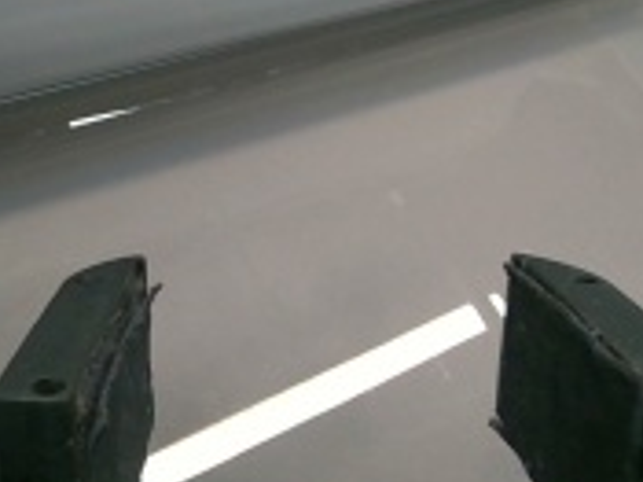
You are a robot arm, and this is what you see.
Depth to the point at 325,241, please.
Answer: 147mm
How far does the point at 115,115 lie from the point of view of this shot?
Answer: 149mm
Is the point at 391,1 less than 420mm from the camera?
Answer: yep
For the point at 273,86 and the point at 376,417, how much farther from the camera is the first?
Answer: 37mm
